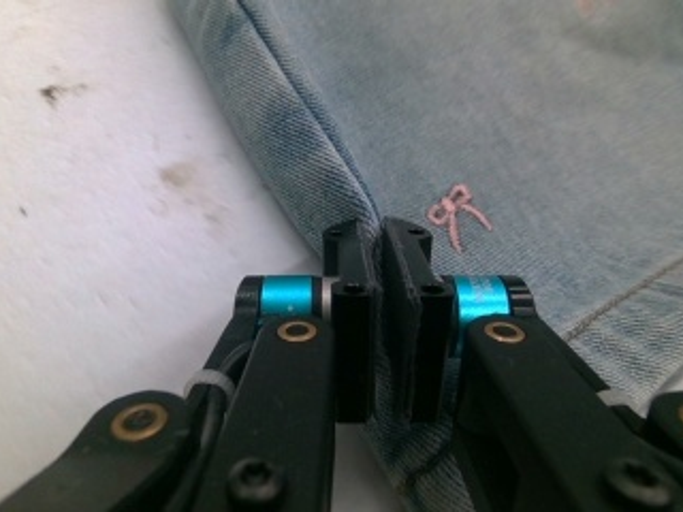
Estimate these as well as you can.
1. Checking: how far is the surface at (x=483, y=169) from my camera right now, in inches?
5.7
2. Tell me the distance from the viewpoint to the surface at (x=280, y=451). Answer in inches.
2.0
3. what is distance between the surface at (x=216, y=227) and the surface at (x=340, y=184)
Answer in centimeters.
3.9
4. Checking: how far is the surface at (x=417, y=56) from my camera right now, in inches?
6.4
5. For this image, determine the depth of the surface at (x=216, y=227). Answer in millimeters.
123
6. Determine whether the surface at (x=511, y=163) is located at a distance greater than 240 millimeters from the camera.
no
